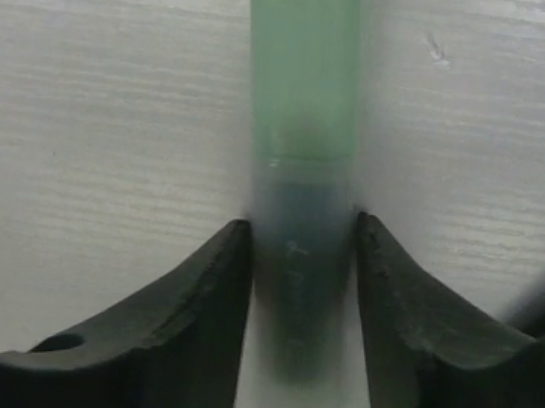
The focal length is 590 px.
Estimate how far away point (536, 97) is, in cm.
13.7
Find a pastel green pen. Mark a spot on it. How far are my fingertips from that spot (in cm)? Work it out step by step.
Where the fingertips would meet: pixel (303, 231), depth ≈ 14.9 cm
Pastel green pen: pixel (306, 5), depth ≈ 12.1 cm
Forward = object depth - fingertip depth = 12.1 - 14.9 = -2.8 cm
Right of the fingertips ≈ 0.2 cm
Down from the fingertips ≈ -5.0 cm
Total distance = sqrt(forward^2 + right^2 + down^2) = sqrt((-2.8)^2 + 0.2^2 + (-5.0)^2) = 5.7 cm
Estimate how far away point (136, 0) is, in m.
0.137
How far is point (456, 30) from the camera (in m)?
0.134
